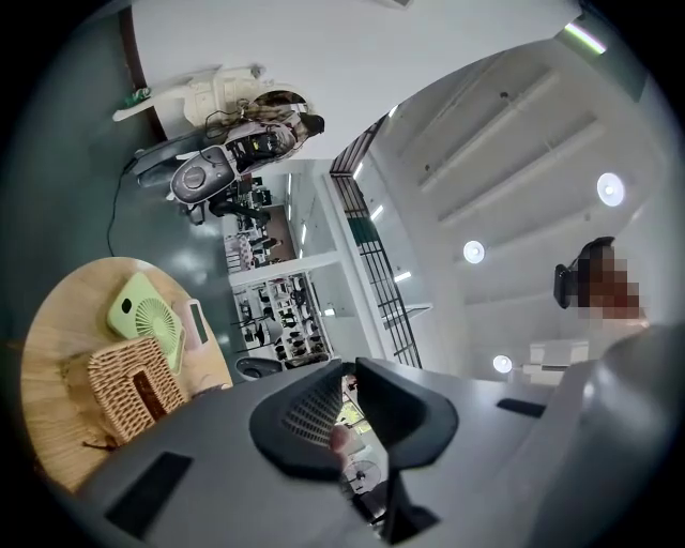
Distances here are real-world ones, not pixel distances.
<question>What's the spatial distance between the spot at column 339, row 174 and the spot at column 478, row 258? Reply in plain English.</question>
<answer>The estimated distance from the spot at column 478, row 258 to the spot at column 339, row 174 is 4.29m.</answer>
<question>What's the spatial distance between the spot at column 478, row 209 and the spot at column 351, row 328? Reply in plain English.</question>
<answer>The estimated distance from the spot at column 351, row 328 to the spot at column 478, row 209 is 4.96m.</answer>
<question>What's the spatial distance between the spot at column 316, row 153 and the spot at column 411, row 207? Reply in plain English.</question>
<answer>The estimated distance from the spot at column 411, row 207 to the spot at column 316, row 153 is 4.09m.</answer>
